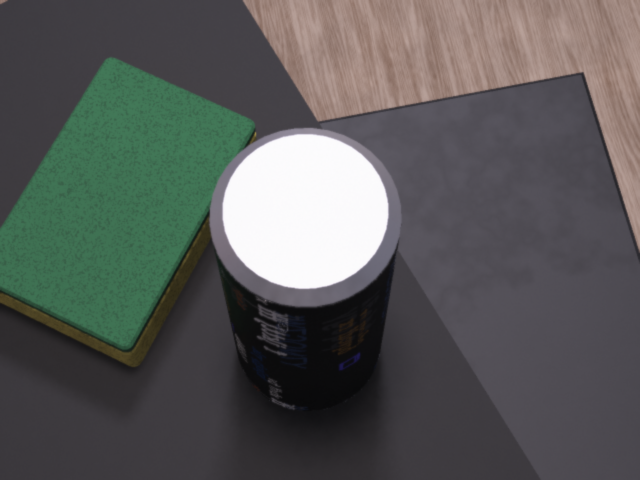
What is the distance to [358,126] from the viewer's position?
1.673 ft

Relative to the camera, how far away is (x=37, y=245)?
464 mm

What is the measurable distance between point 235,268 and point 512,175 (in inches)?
7.25

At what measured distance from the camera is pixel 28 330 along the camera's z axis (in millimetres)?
480

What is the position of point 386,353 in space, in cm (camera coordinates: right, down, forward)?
(2.5, 4.2, 47.8)

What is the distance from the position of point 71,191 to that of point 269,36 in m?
0.932

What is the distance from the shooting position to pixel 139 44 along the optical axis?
1.713 feet

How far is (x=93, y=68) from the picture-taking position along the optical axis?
1.700ft

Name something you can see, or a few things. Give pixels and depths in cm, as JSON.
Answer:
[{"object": "sponge", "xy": [119, 210], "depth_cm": 46.9}]

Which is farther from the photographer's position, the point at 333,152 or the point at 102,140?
the point at 102,140

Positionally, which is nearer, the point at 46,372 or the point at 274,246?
the point at 274,246

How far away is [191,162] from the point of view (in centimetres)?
47.5

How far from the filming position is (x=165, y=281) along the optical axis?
459mm

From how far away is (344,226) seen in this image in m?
0.351

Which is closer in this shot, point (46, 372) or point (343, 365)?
point (343, 365)

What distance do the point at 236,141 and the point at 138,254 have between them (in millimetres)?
56

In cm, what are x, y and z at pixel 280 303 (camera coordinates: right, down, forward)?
(-1.1, 1.7, 34.8)

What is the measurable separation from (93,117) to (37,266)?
0.061 m
